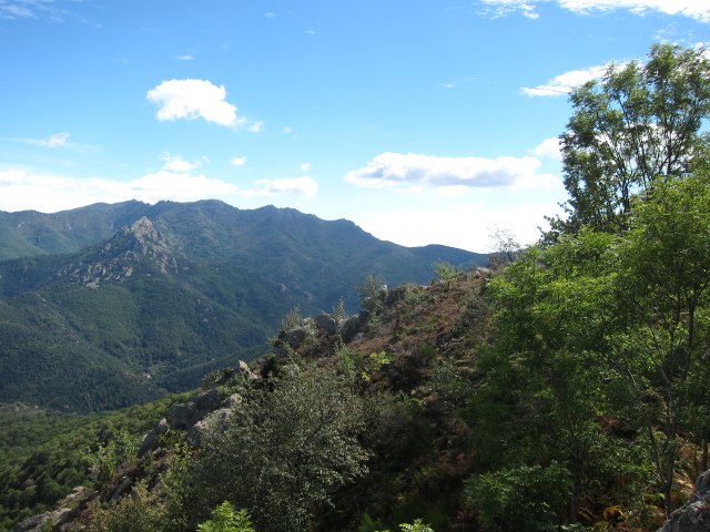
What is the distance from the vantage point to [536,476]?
12.6 m

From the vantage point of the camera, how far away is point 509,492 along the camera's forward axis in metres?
12.5

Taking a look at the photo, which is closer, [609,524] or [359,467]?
[609,524]

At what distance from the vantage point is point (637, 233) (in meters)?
10.5

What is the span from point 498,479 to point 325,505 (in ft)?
37.4

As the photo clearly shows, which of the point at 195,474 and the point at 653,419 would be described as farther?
the point at 195,474

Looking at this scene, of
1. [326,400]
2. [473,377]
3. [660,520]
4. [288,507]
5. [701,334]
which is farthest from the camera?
[473,377]

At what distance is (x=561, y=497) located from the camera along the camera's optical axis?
1364cm

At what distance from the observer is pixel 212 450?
1922cm

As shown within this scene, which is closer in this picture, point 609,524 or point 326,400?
point 609,524

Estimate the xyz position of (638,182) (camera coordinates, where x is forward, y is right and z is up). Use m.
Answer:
(24.62, 15.27, 4.51)

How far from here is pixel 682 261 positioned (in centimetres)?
973

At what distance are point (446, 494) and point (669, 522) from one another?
40.6 feet

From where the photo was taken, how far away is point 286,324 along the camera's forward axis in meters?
65.6

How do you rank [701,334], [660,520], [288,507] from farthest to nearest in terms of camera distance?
[288,507] → [660,520] → [701,334]

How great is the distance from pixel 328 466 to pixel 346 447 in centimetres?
105

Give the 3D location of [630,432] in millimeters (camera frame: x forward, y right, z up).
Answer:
(17172, 10354, -6271)

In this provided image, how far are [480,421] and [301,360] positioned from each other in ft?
104

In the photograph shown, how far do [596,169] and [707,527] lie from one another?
21201 mm

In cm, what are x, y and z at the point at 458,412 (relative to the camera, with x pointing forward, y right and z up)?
(1692, 384, -544)

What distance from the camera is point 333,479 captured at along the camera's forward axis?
20.1 m

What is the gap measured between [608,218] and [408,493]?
17.2 metres

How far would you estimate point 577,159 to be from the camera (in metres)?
25.0
